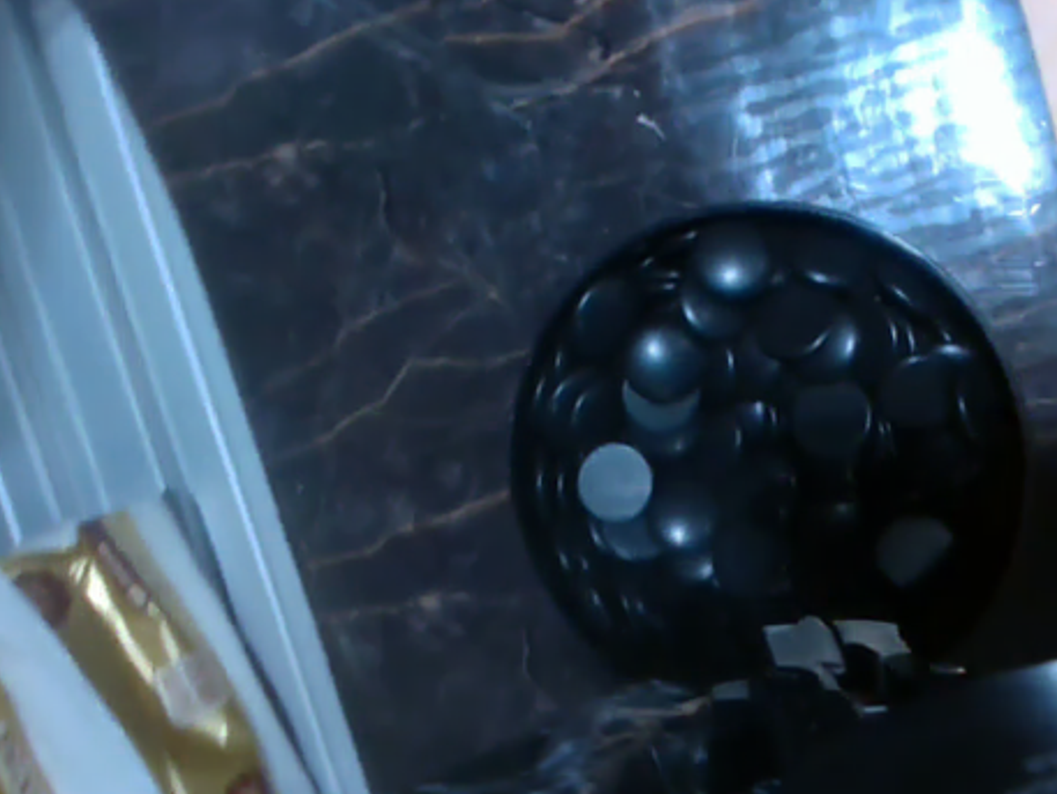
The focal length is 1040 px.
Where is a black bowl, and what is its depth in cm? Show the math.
Position in the image: (764, 350)
Endpoints: (512, 469), (1017, 411)
Apparent span = √((1017 − 512)² + (469 − 411)²) = 508 px
Real span ≈ 12.6 cm
Depth = focal length × real span / apparent span = 1040 × 12.6 / 508 = 25.8 cm
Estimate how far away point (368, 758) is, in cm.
35.2
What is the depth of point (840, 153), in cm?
29.7
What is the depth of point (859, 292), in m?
0.256
